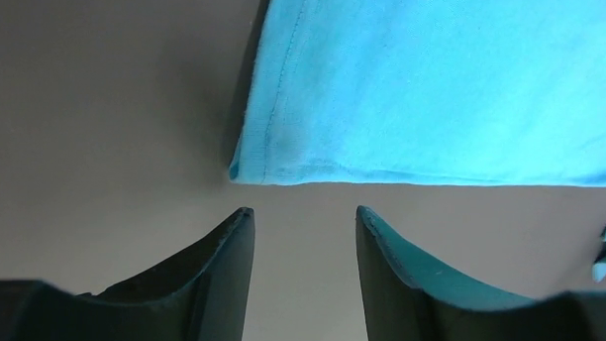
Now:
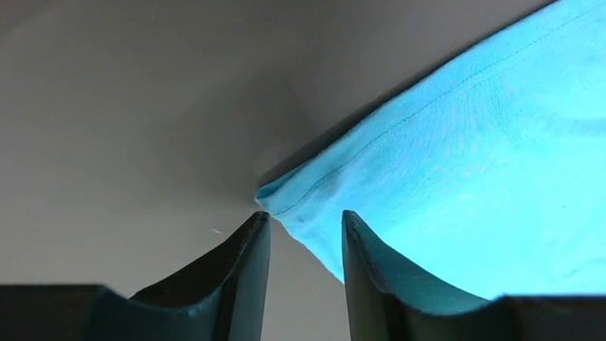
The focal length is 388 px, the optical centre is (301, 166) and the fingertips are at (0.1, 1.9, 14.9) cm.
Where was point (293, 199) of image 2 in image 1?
[260, 160]
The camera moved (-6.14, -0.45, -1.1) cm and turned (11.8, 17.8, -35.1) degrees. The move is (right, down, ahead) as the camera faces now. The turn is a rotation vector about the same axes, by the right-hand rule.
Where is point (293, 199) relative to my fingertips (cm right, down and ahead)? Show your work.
Match in image 1: (260, 160)
Lens distortion: small
Without the rotation = (260, 160) rotated by (-11.8, -17.8, 35.1) degrees = (123, 176)
Parallax in x = 123 - 293 = -170 px
Pixels from centre = 123 - 301 = -178 px
Depth = (focal length * move right - pixels from centre * move ahead) / parallax = (388 * (-6.14) - (-178) * (-1.1)) / (-170) = (-2382.32 - 195.8) / (-170) = -2578.12 / (-170) = 15.2 cm
Right of the camera = (x - centre x) * depth / focal length = (293 - 301) * 15.2 / 388 = -0.3 cm
Down from the camera = (y - centre y) * depth / focal length = (199 - 166) * 15.2 / 388 = 1.3 cm
From the fingertips = (right, down, depth) - fingertips = (-0.3, 1.3, 15.2) - (0.1, 1.9, 14.9) = (-0.4, -0.6, 0.3) cm
Would the fingertips close on that exact spot? maybe
